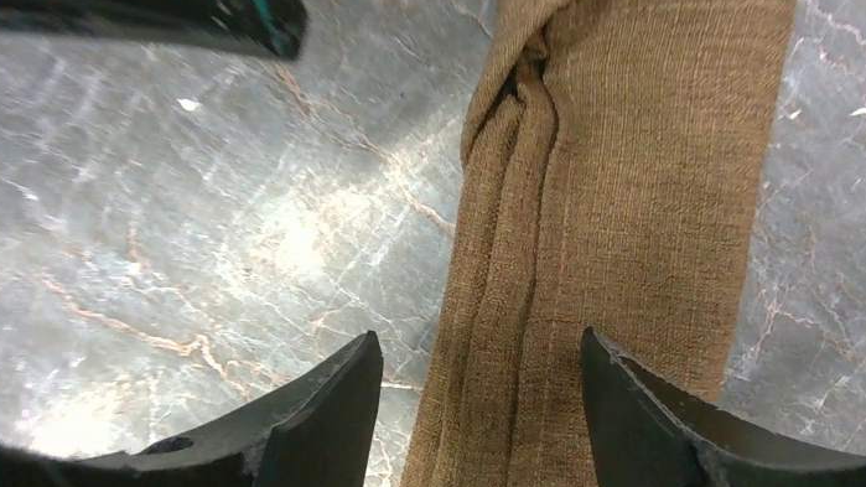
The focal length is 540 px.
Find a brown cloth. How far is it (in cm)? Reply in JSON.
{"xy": [621, 115], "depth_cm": 15.1}
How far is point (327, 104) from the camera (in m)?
0.174
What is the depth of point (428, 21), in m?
0.169
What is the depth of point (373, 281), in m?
0.179
